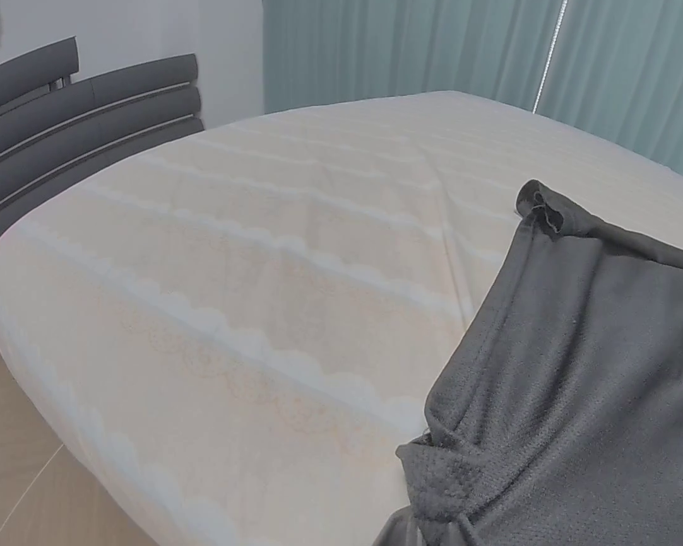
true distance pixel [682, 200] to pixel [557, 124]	60.1 centimeters
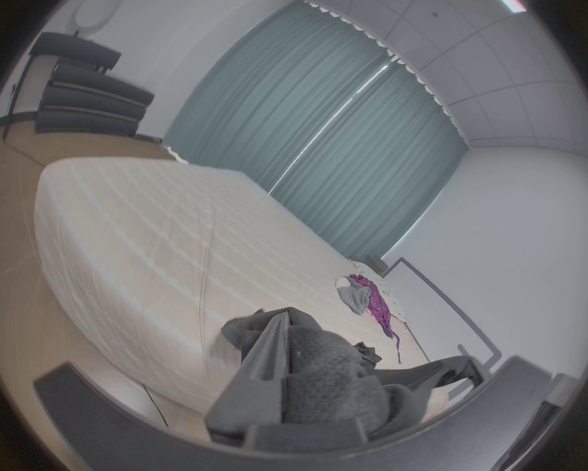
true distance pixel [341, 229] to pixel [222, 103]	208.6 centimeters
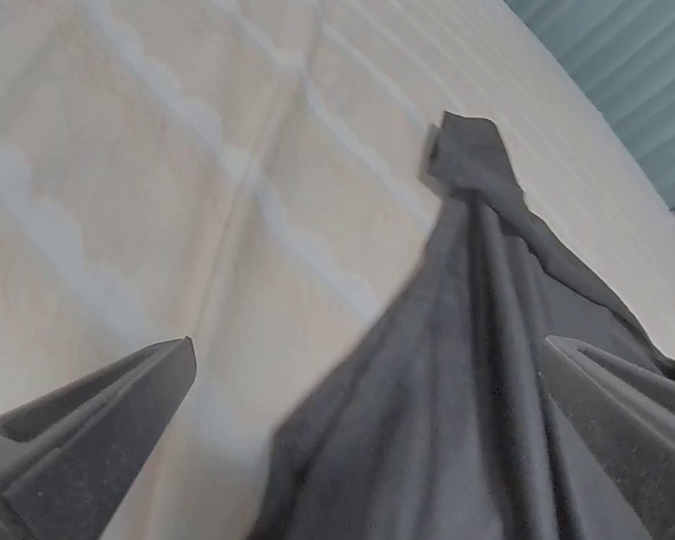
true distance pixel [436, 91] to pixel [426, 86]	1.4 centimeters
